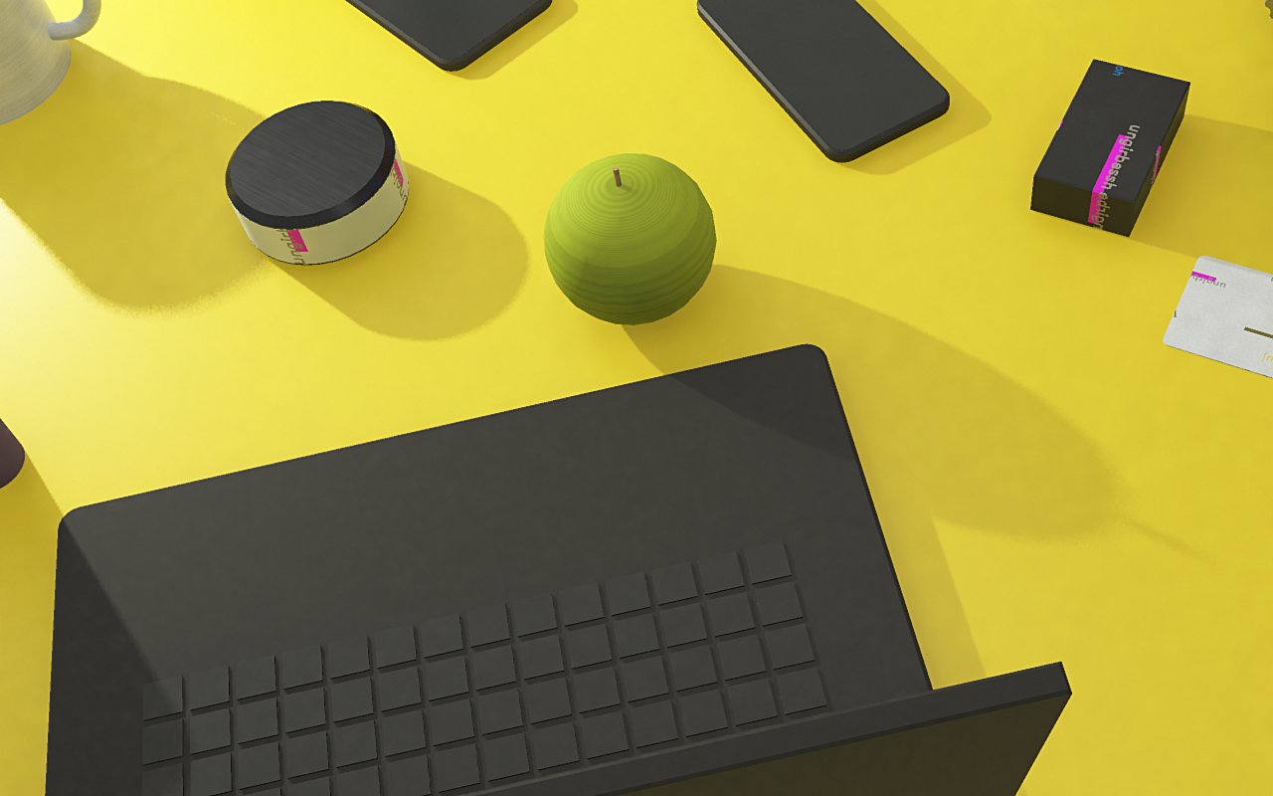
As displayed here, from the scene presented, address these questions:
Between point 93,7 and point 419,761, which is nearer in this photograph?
point 419,761

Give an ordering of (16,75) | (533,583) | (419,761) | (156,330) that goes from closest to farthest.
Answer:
(419,761) → (533,583) → (156,330) → (16,75)

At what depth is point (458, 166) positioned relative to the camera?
0.801 m

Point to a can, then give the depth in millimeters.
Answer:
[317,182], 757 millimeters

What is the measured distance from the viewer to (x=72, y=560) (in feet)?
2.222

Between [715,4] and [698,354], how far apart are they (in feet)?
0.735

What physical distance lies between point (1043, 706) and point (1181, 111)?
0.446 metres

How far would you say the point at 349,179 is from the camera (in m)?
0.756

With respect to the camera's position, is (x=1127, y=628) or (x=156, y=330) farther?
(x=156, y=330)

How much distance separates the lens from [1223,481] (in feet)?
2.098

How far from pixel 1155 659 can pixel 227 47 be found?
58.6 cm

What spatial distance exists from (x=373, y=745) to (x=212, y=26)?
0.465 metres

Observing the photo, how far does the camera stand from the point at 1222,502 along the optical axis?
63.4 centimetres

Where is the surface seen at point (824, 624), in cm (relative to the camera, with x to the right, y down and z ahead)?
(7.3, 8.8, 61.3)

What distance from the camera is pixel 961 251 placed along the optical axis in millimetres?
726

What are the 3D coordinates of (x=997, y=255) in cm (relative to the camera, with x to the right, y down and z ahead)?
(16.4, -6.5, 72.2)

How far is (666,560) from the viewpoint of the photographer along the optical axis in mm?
639

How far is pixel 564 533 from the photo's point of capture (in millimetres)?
652
